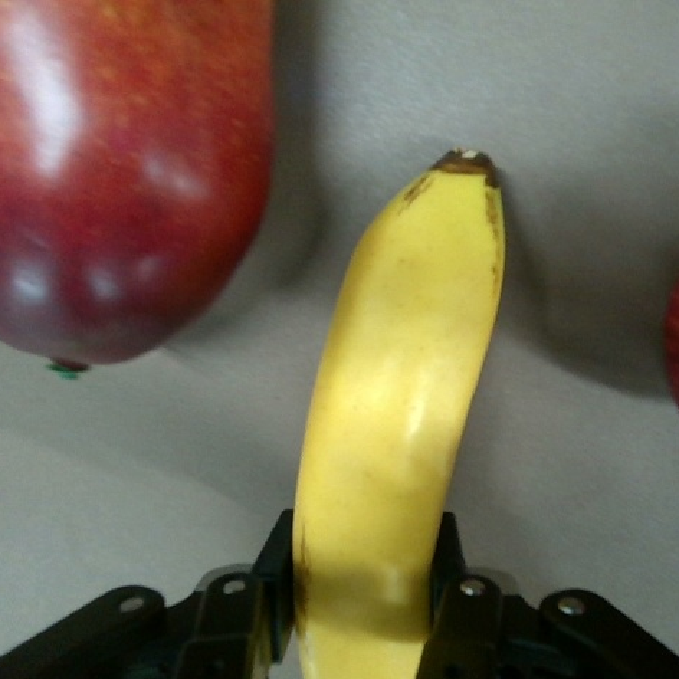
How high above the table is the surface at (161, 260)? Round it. About 5 cm
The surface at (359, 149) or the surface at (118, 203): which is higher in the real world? The surface at (118, 203)
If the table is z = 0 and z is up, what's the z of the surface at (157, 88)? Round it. About 5 cm
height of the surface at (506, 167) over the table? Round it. About 0 cm
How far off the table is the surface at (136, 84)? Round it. About 5 cm
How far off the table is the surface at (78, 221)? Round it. About 5 cm
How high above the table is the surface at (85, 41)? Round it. About 5 cm
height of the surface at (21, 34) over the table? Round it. About 6 cm
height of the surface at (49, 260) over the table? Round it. About 5 cm
